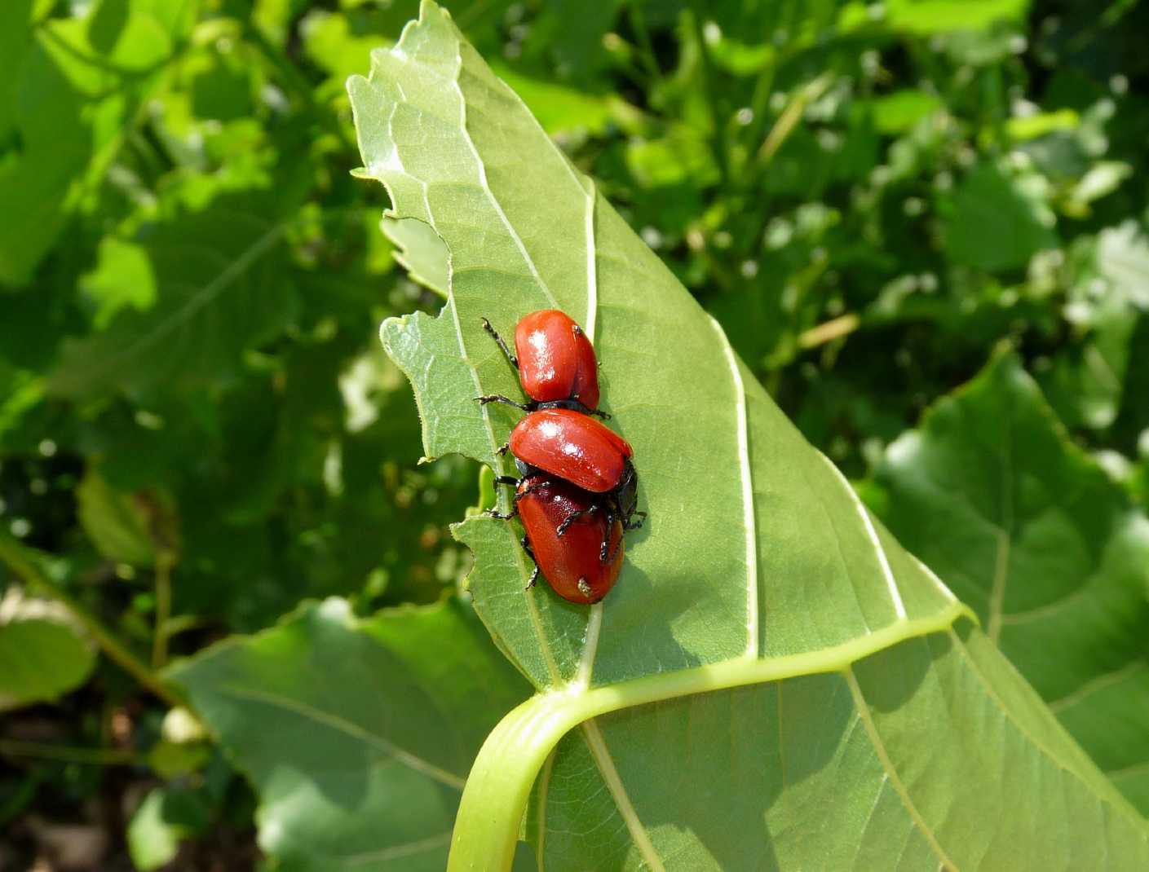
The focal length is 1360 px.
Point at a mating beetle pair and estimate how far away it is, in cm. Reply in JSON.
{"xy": [565, 461], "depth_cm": 9.0}
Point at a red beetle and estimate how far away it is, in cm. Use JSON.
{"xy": [569, 538], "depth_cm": 8.4}
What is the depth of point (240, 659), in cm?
11.9
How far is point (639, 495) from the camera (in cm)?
8.7
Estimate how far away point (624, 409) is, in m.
0.088
